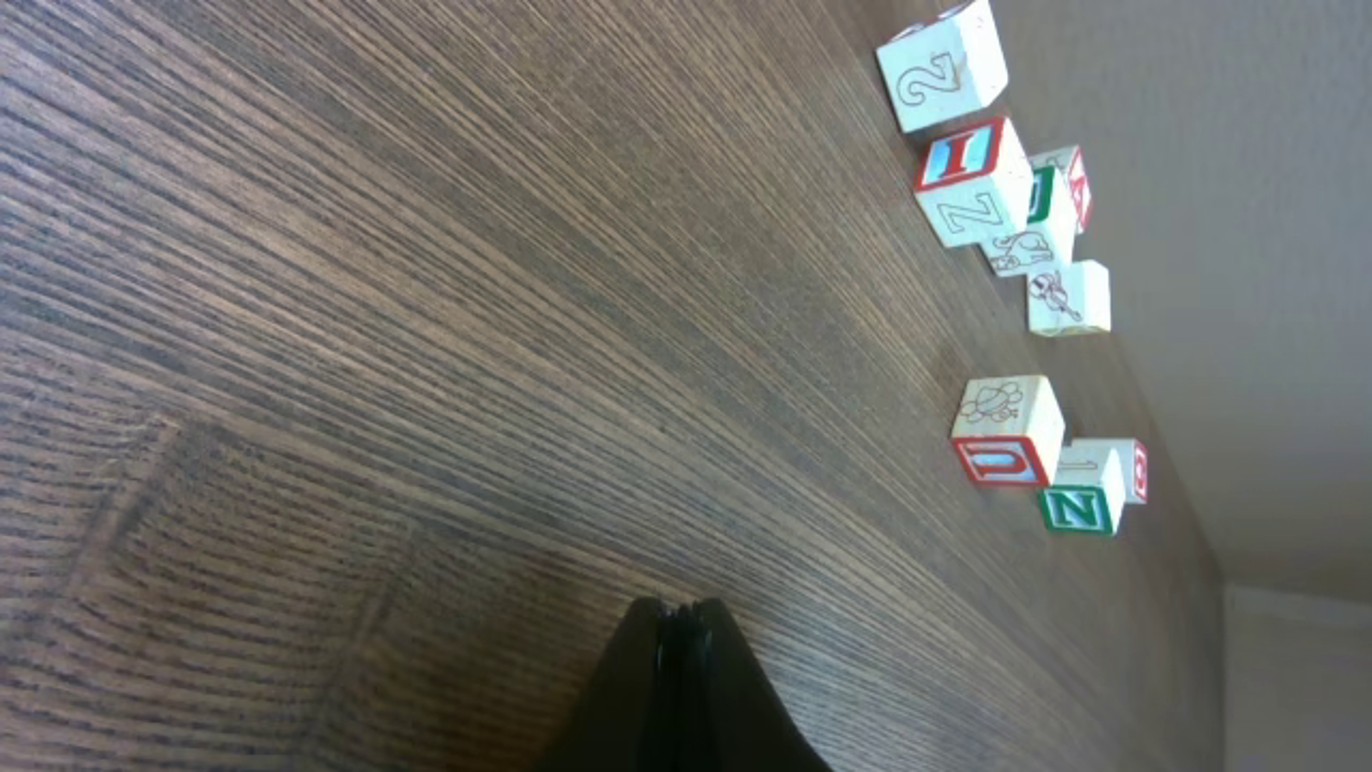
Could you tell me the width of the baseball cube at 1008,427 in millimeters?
approximately 41 mm
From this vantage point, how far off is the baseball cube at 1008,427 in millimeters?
approximately 245 mm
